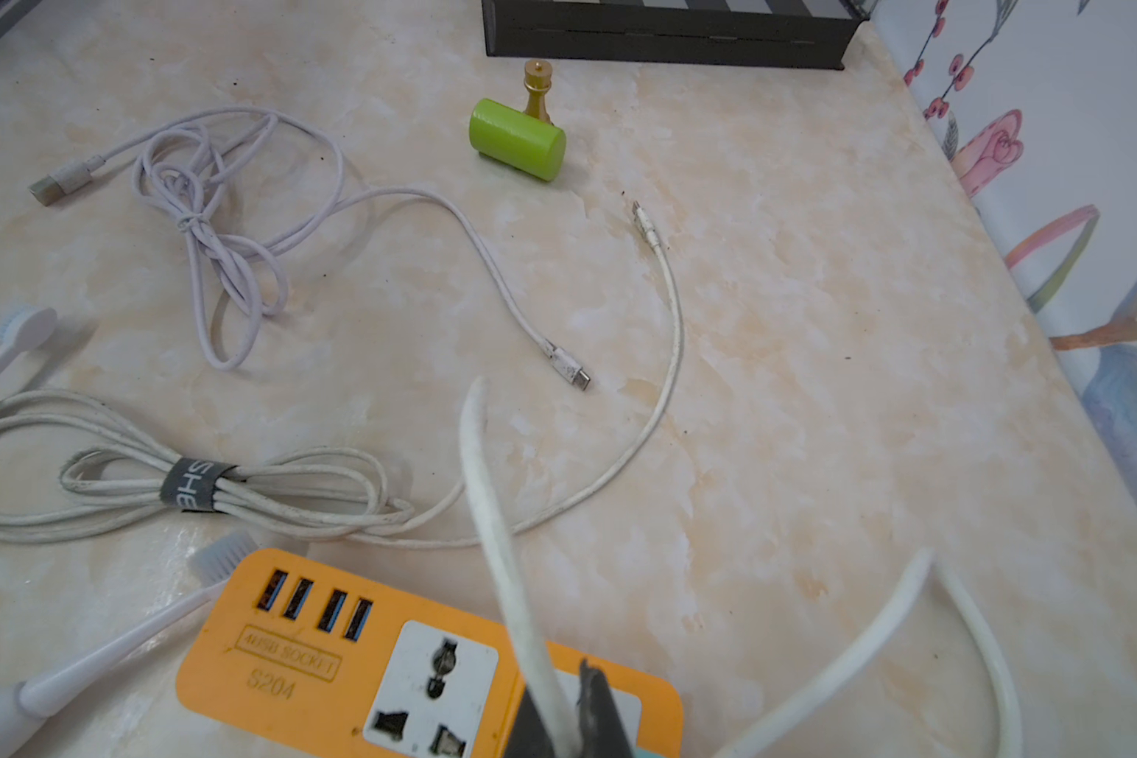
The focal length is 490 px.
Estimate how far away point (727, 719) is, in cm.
19.0
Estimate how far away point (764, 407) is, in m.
0.260
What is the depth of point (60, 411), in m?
0.222
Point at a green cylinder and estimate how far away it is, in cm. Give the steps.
Location: (512, 136)
Edges: (471, 119), (563, 159)
Size in pixels = √((563 - 471)² + (159 - 119)²) = 100 px
Physical size ≈ 6.2 cm
Distance from the camera = focal length × physical size / size in pixels = 490 × 6.2 / 100 = 30.4 cm
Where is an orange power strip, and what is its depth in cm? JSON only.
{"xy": [360, 673], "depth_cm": 15.4}
